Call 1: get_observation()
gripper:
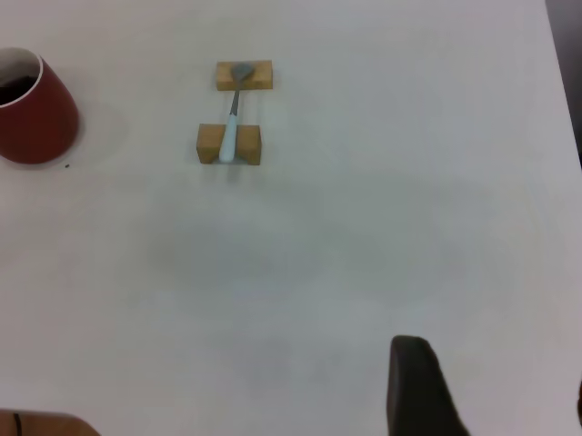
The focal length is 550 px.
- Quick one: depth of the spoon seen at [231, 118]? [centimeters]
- 55.7 centimeters
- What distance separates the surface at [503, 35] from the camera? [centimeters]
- 65.5 centimeters
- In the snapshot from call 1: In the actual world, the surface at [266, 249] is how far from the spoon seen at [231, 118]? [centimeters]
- 13.9 centimeters
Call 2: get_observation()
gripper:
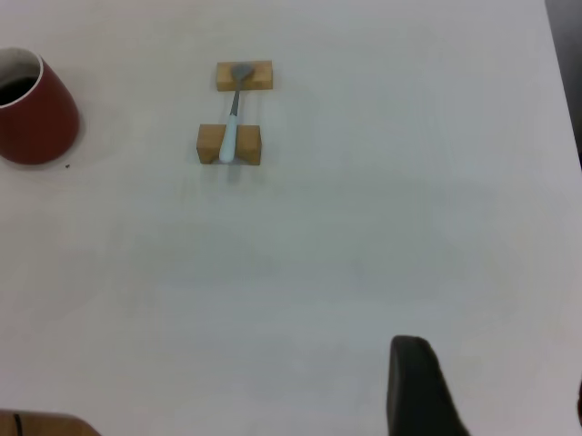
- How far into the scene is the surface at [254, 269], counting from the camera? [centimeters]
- 51.4 centimeters
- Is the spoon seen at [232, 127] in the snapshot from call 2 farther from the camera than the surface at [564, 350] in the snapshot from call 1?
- yes
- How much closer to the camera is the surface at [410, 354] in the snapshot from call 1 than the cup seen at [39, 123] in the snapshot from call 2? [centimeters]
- 42.8 centimeters
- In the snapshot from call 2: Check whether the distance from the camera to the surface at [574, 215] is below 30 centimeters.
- no
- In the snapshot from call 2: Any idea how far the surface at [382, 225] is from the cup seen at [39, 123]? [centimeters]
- 34.7 centimeters
